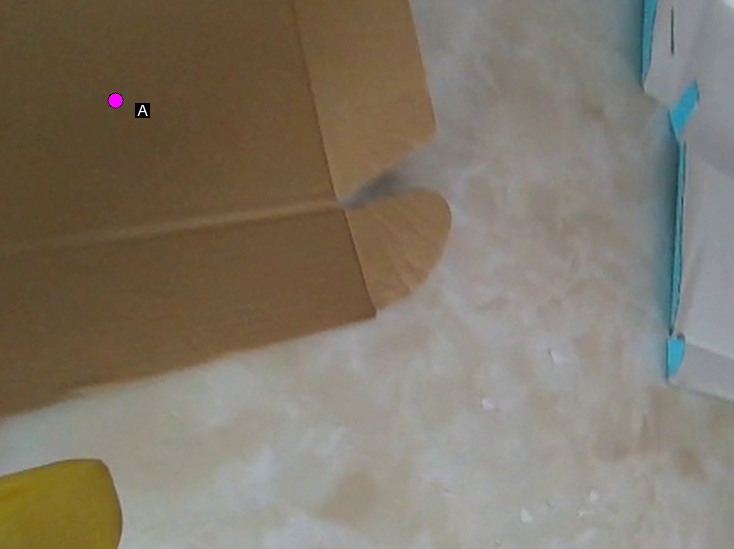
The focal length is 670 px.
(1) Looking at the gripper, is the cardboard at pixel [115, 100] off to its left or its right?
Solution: left
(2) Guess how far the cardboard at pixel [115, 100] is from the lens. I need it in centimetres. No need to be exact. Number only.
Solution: 23
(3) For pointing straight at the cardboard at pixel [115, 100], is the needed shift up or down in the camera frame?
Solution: up
